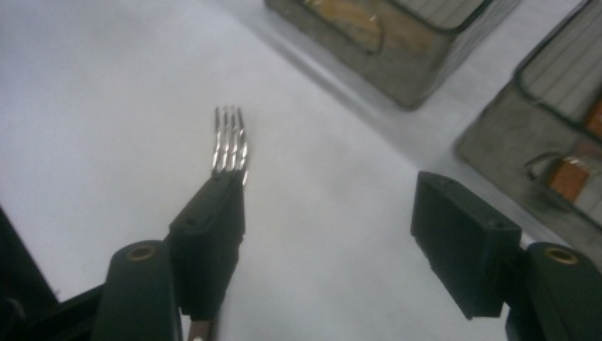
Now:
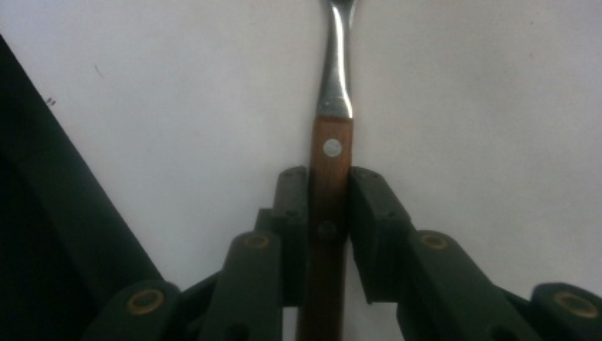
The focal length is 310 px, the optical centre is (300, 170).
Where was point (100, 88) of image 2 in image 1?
[84, 277]
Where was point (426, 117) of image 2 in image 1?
[265, 259]
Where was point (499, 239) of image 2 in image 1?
[321, 329]
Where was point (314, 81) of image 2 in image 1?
hidden
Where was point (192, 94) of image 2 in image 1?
hidden
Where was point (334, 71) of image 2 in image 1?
hidden
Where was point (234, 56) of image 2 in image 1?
hidden
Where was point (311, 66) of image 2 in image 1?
hidden
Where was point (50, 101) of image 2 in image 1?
[57, 292]
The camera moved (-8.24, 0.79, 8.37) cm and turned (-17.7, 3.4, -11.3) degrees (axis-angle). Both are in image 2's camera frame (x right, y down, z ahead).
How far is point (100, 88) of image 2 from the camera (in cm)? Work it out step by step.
In image 1: (84, 277)
Lens distortion: small
Without the rotation = (84, 277) rotated by (17.7, -3.4, 11.3) degrees = (56, 135)
Parallax in y = 135 − 88 = 47 px
Pixels from centre = 135 − 170 = -35 px
Depth = (focal length × move down − pixels from centre × move ahead) / parallax = (310 × 0.79 − (-35) × 8.37) / 47 = (244.9 − (-292.95)) / 47 = 537.85 / 47 = 11.4 cm
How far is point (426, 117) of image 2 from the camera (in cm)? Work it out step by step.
In image 1: (265, 259)
Lens distortion: small
Without the rotation = (265, 259) rotated by (17.7, -3.4, 11.3) degrees = (241, 152)
Parallax in x = 241 − 426 = -185 px
Pixels from centre = 241 − 300 = -59 px
Depth = (focal length × move right − pixels from centre × move ahead) / parallax = (310 × (-8.24) − (-59) × 8.37) / (-185) = (-2554.4 − (-493.83)) / (-185) = -2060.57 / (-185) = 11.1 cm
